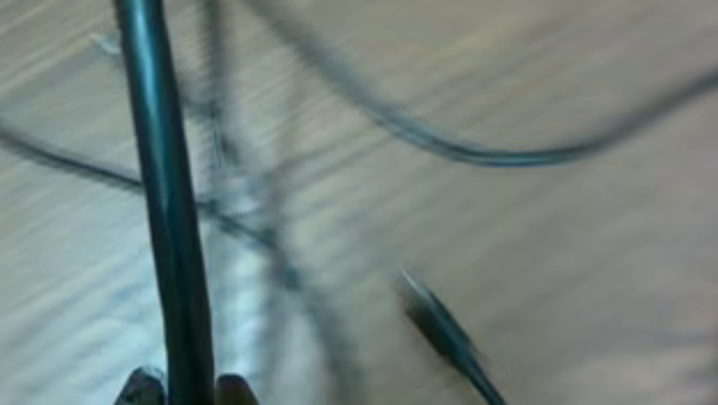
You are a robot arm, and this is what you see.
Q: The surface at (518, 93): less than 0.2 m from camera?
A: Nope.
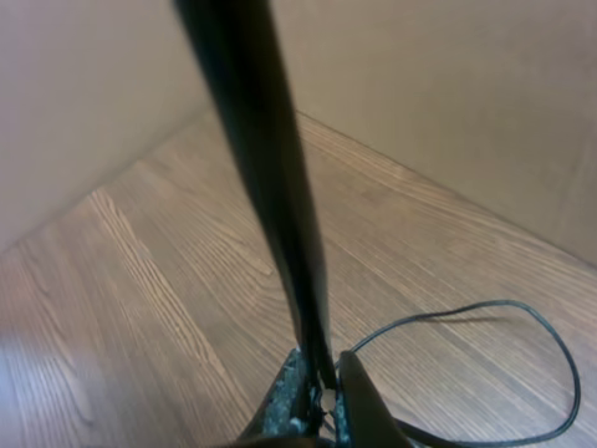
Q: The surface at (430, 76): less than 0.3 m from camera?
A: Nope.
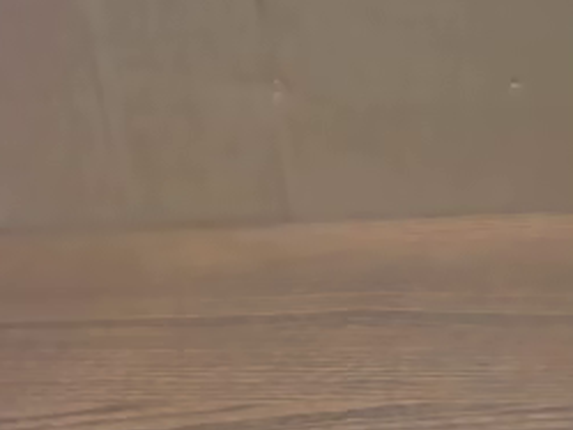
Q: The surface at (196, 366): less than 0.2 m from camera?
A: Nope.
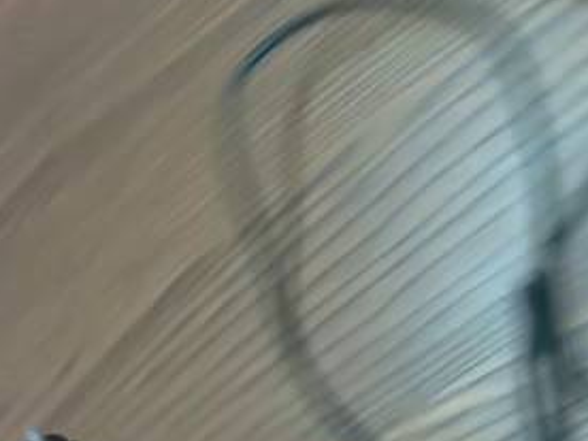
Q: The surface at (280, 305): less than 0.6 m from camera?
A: Yep.
